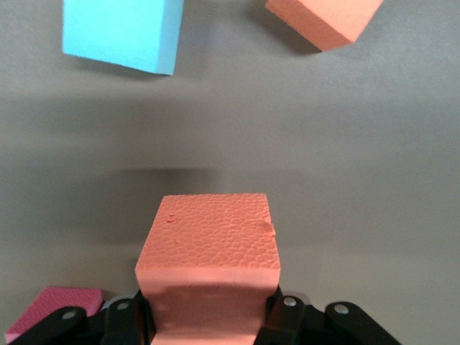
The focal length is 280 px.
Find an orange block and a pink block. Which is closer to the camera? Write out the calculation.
Orange block: pixel (208, 267), depth ≈ 11.2 cm
Pink block: pixel (54, 297), depth ≈ 28.6 cm
Comparison: 11.2 < 28.6
Answer: orange block
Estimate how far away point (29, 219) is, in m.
0.273
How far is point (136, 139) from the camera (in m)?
0.248
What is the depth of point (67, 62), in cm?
22.7
